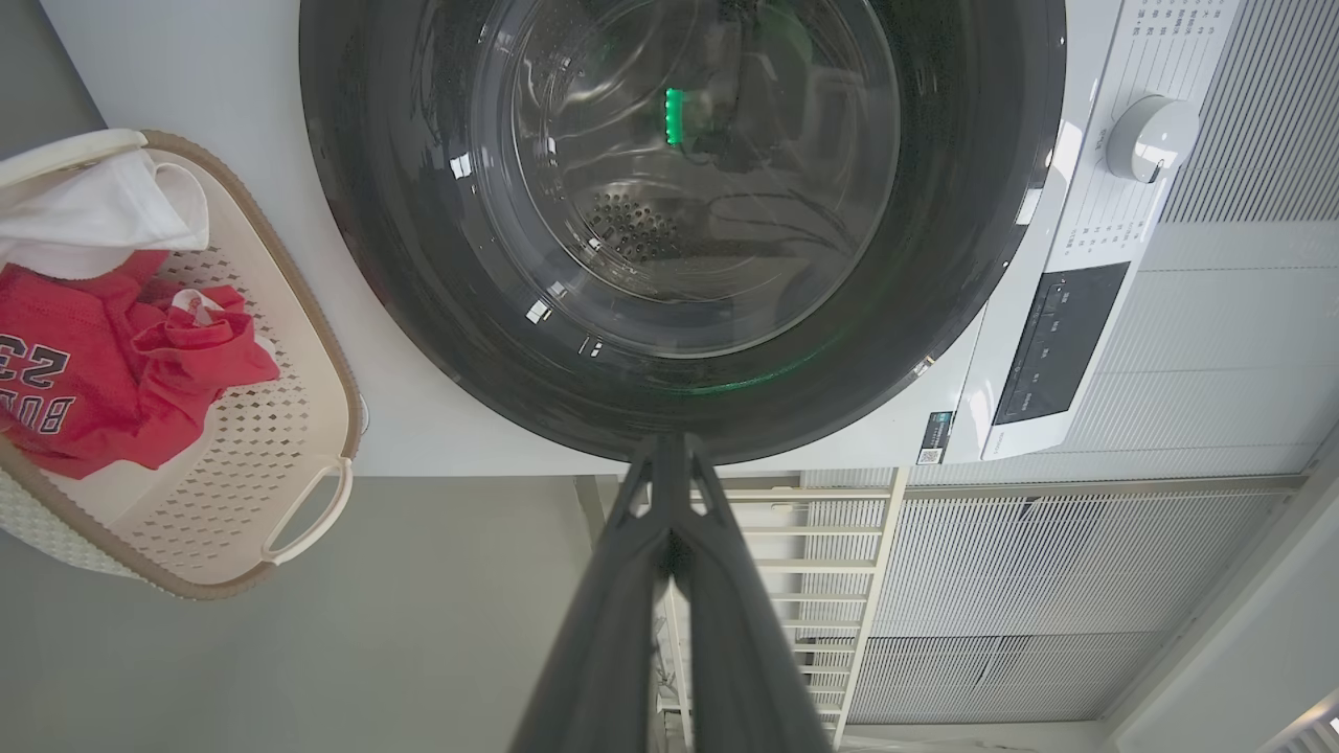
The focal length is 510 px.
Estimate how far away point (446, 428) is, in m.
0.482
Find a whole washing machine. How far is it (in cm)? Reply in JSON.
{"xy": [699, 207], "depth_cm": 42.3}
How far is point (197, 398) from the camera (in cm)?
34.0
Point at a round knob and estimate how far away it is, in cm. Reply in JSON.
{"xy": [1155, 132], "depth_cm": 38.9}
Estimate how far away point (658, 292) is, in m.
0.460
